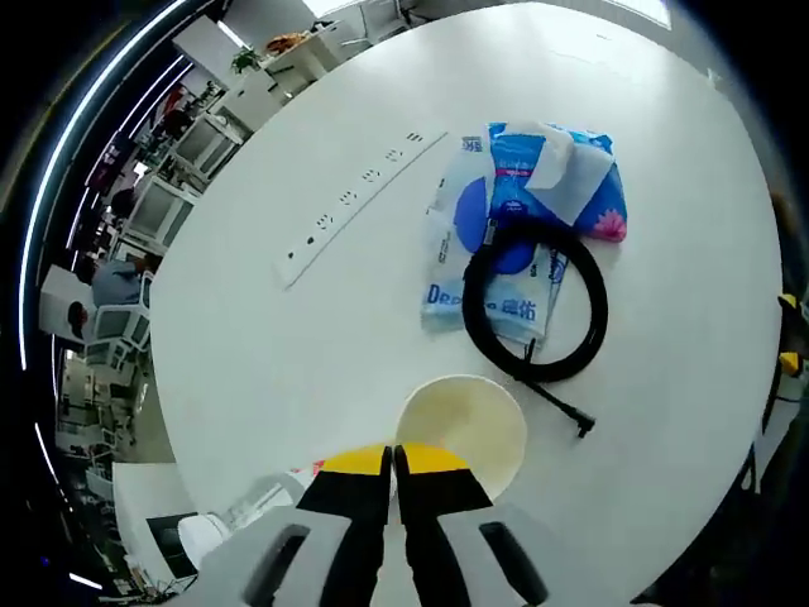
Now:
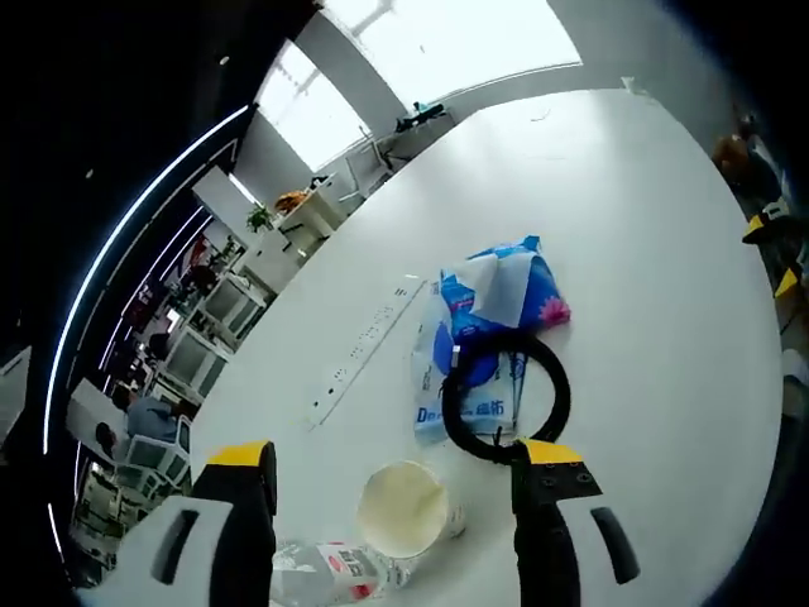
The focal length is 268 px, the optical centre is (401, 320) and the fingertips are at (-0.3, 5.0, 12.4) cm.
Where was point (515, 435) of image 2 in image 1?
[543, 351]
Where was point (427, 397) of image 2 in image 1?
[442, 272]
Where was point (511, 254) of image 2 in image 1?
[587, 144]
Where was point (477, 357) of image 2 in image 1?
[513, 240]
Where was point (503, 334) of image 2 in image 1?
[550, 225]
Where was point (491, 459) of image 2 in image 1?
[512, 375]
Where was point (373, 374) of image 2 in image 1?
[368, 226]
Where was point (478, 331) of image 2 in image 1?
[525, 212]
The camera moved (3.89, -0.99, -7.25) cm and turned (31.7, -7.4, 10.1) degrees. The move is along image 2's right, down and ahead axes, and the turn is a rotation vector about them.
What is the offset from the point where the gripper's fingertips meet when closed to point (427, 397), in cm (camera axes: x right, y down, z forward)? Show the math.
In image 1: (442, 272)
Lens distortion: small
Without the rotation = (442, 272) rotated by (-31.7, 7.4, -10.1) degrees = (486, 415)
Parallax in x = 486 − 427 = 59 px
Pixels from centre = 486 − 401 = 85 px
Depth = (focal length × move right − pixels from centre × move ahead) ÷ parallax = (268 × 3.89 − 85 × (-7.25)) ÷ 59 = (1042.52 − (-616.25)) ÷ 59 = 1658.77 ÷ 59 = 28.1 cm
Right of the camera ≈ 2.8 cm
Down from the camera ≈ 8.3 cm
From the fingertips = (right, down, depth) − fingertips = (2.8, 8.3, 28.1) − (-0.3, 5.0, 12.4) = (3.1, 3.3, 15.7) cm
Would closing now pinch that exact spot? no
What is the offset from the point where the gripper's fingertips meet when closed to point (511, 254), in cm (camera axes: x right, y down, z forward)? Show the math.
In image 1: (587, 144)
Lens distortion: too large to triangulate
Estimated depth ≈ 25.1 cm
Right of the camera ≈ 11.2 cm
Down from the camera ≈ -6.7 cm
From the fingertips = (right, down, depth) − fingertips = (11.2, -6.7, 25.1) − (-0.3, 5.0, 12.4) = (11.5, -11.7, 12.7) cm
Would closing now pinch that exact spot? no
